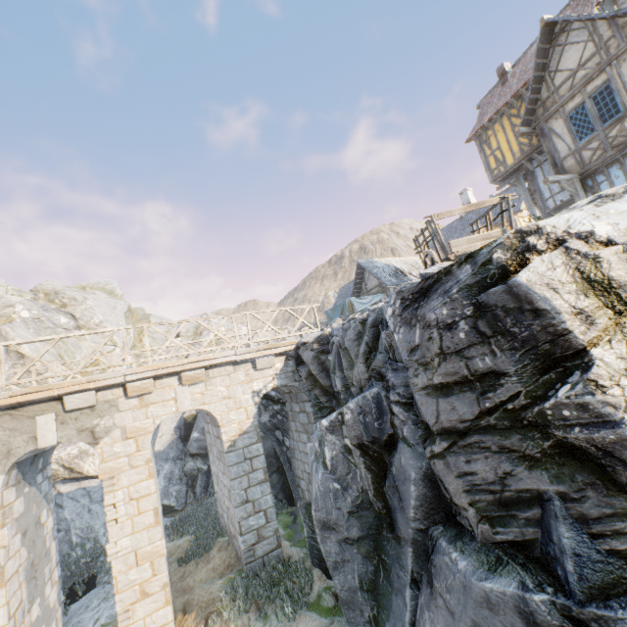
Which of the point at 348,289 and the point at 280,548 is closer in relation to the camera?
the point at 280,548

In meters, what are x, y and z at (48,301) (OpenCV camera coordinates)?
(-22.55, -1.04, 26.67)

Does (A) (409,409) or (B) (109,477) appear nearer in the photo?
(A) (409,409)

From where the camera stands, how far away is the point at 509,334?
438 cm

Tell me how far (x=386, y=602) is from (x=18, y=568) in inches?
331

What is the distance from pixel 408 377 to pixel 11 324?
26.5m

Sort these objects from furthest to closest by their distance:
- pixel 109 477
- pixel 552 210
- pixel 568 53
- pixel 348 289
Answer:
pixel 348 289 > pixel 552 210 > pixel 568 53 > pixel 109 477

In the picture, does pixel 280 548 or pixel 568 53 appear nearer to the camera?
pixel 280 548

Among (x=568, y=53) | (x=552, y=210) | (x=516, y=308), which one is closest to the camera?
(x=516, y=308)

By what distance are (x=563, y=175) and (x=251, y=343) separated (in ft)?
44.7

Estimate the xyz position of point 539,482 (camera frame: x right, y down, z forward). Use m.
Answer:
(2.99, 2.24, 4.15)

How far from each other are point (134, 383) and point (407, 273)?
21.0 metres

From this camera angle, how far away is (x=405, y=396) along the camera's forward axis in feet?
19.8

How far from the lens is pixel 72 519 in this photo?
16219 millimetres

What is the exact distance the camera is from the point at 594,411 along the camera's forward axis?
3639 millimetres

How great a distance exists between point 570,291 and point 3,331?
28.6 m

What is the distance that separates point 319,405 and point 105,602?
9776mm

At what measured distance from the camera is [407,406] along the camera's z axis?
19.5 ft

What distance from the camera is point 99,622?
9562 mm

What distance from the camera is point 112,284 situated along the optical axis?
1259 inches

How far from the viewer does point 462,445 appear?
4762 mm

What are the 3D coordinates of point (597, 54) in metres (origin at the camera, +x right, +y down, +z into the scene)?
(10.16, -9.28, 11.23)

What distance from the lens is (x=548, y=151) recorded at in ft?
44.0
